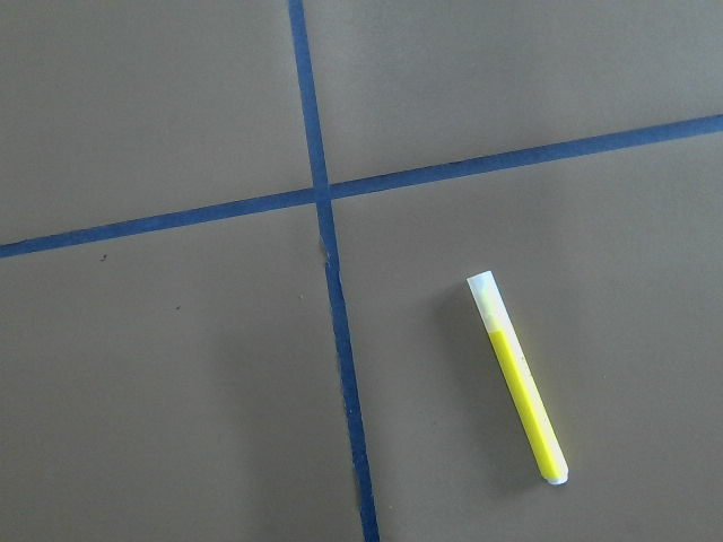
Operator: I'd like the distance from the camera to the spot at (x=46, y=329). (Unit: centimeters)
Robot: 37.0
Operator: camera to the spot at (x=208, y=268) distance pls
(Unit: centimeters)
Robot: 35.5
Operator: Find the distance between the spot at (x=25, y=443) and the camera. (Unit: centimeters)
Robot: 36.9
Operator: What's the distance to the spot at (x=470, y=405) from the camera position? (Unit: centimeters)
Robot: 32.9
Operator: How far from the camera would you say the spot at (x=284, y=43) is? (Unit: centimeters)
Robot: 35.3
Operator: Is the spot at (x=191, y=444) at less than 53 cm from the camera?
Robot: Yep.
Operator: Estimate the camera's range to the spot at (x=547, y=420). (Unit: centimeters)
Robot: 31.6
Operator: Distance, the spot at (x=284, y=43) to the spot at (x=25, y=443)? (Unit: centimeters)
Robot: 33.3
